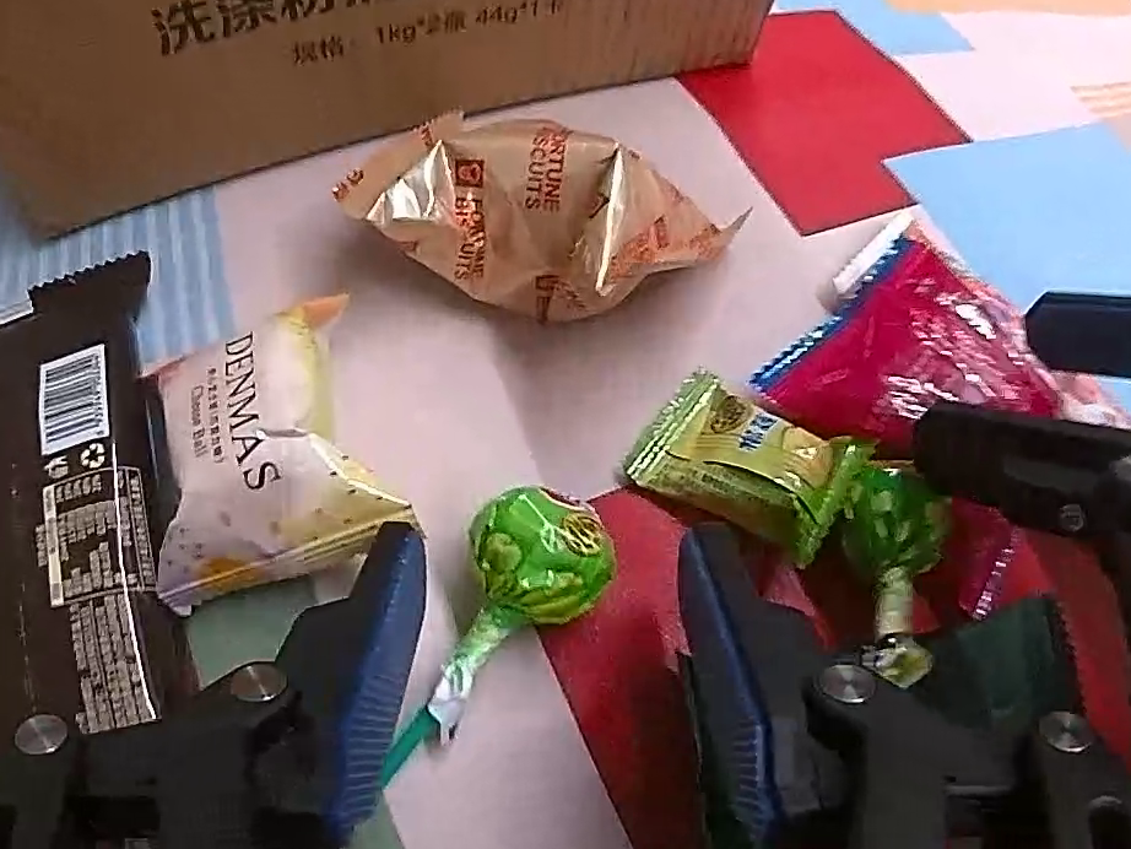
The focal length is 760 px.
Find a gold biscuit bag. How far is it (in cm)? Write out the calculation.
Position in the image: (542, 217)
Opposite edges: (477, 302), (586, 131)
Span in the image = sqrt((586 - 477)^2 + (302 - 131)^2) = 203 px
Physical span: about 4.4 cm
Distance from the camera = focal length * physical span / span in the image = 760 * 4.4 / 203 = 16.5 cm
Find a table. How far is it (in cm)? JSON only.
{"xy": [1026, 107], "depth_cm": 25.3}
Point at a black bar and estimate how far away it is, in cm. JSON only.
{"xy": [52, 524], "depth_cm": 12.2}
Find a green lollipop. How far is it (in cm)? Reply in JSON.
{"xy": [539, 541], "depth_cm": 12.1}
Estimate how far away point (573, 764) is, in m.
0.121
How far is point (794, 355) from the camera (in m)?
0.162
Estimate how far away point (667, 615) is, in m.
0.138
